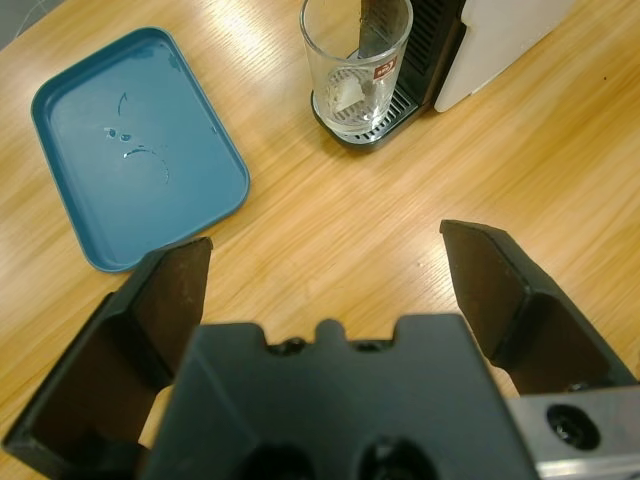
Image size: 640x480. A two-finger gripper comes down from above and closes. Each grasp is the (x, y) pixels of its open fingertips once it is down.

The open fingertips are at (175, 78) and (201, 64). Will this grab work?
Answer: Yes

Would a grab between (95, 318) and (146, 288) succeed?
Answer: No

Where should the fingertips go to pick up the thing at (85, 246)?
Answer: [[195, 111], [220, 97]]

